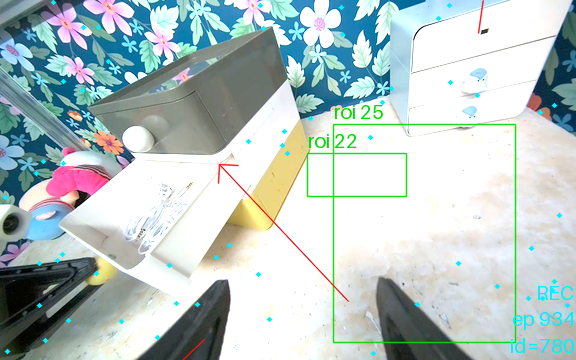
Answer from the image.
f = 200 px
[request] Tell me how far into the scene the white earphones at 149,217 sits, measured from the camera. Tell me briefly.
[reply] 264 millimeters from the camera.
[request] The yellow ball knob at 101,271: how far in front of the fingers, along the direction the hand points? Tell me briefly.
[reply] Close to 83 millimeters.
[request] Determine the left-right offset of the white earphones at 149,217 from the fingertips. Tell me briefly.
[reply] Around 196 millimeters to the left.
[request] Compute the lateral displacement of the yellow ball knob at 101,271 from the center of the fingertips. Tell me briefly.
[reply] From here, 207 millimeters to the left.
